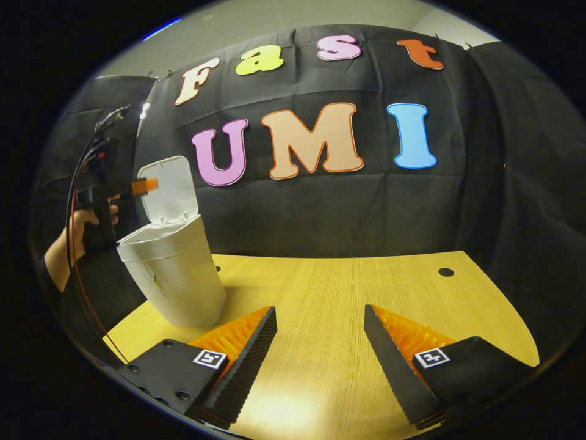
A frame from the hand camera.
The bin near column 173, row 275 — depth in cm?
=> 35.1 cm.
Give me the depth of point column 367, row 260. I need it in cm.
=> 65.8 cm.
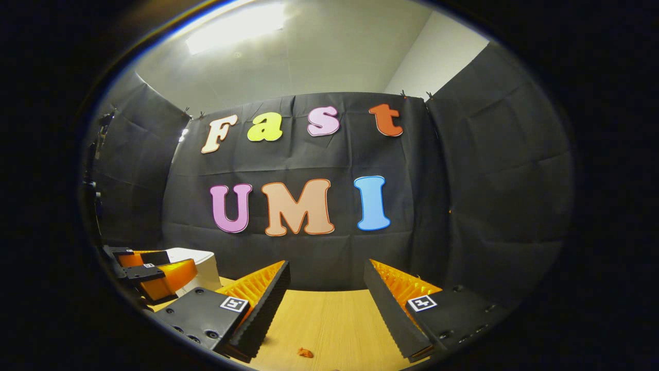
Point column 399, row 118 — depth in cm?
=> 86.5 cm.
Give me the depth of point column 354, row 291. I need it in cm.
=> 70.9 cm.
